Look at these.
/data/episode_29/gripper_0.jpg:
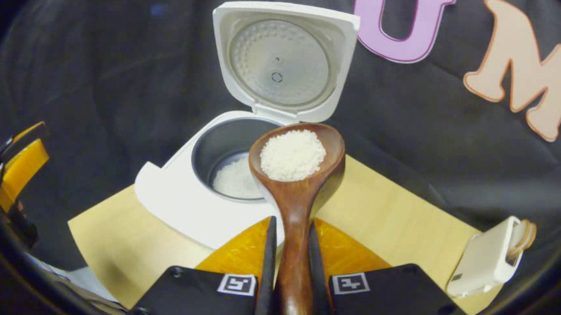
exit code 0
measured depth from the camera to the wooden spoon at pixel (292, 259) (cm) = 10
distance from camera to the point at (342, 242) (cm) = 10
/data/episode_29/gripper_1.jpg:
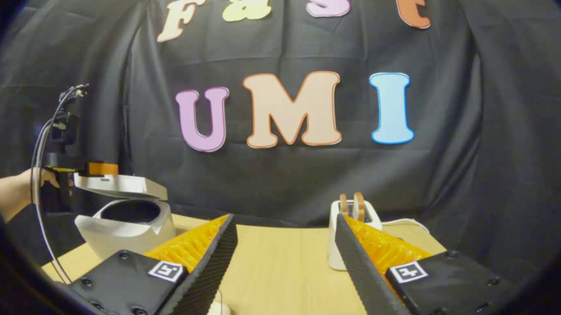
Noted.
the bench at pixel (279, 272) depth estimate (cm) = 47
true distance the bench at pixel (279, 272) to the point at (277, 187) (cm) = 40
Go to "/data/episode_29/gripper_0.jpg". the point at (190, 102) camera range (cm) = 63
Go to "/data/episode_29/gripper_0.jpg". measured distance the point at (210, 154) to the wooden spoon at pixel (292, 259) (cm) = 32
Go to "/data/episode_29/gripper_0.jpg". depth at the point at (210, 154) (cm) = 37
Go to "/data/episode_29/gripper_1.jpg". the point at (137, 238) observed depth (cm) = 32
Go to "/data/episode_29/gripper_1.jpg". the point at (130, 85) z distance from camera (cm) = 76
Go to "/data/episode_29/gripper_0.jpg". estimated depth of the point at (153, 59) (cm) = 44
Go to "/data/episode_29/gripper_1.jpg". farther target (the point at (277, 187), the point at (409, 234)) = point at (277, 187)
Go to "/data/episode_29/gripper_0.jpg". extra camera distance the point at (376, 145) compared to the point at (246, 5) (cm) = 43
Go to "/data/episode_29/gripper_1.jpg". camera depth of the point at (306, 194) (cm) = 79
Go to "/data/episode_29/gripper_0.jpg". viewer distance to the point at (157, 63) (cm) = 46
